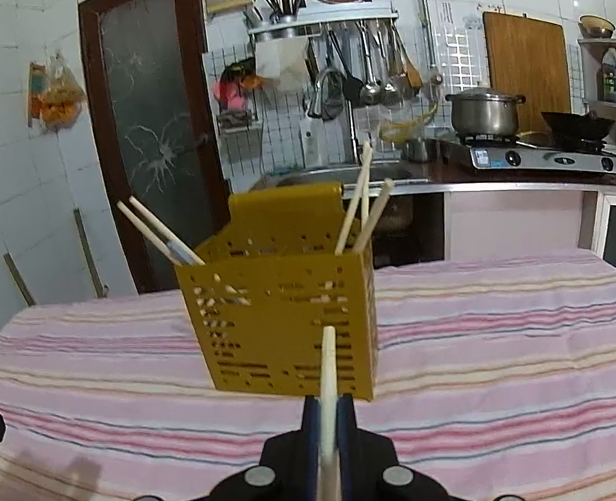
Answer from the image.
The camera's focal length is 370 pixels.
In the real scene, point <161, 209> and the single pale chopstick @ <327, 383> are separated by 1.79 metres, point to point.
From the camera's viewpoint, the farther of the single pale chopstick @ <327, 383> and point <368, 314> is point <368, 314>.
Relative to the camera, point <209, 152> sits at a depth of 1.61 metres.
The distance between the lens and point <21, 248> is 1.28 metres.
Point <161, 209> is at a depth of 1.73 metres.
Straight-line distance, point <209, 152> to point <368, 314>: 1.50 metres.
